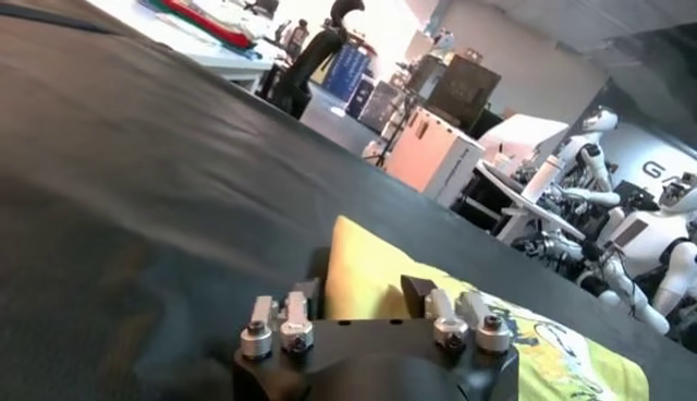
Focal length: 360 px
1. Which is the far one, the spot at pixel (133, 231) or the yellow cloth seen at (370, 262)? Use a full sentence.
Between the yellow cloth seen at (370, 262) and the spot at pixel (133, 231), the one that lies farther from the camera is the yellow cloth seen at (370, 262).
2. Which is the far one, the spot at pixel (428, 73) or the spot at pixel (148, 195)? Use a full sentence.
Between the spot at pixel (148, 195) and the spot at pixel (428, 73), the one that lies farther from the camera is the spot at pixel (428, 73).
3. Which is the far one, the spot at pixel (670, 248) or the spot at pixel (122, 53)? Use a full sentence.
Between the spot at pixel (122, 53) and the spot at pixel (670, 248), the one that lies farther from the camera is the spot at pixel (670, 248).
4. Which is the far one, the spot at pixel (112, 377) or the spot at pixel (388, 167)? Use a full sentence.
Between the spot at pixel (388, 167) and the spot at pixel (112, 377), the one that lies farther from the camera is the spot at pixel (388, 167).
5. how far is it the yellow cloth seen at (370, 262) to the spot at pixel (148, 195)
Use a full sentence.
Measured in 3D, the distance from the yellow cloth seen at (370, 262) to the spot at pixel (148, 195) is 6.3 inches.
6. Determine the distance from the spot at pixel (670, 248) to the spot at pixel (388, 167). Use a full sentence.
The spot at pixel (388, 167) lies at a distance from the spot at pixel (670, 248) of about 54.6 inches.
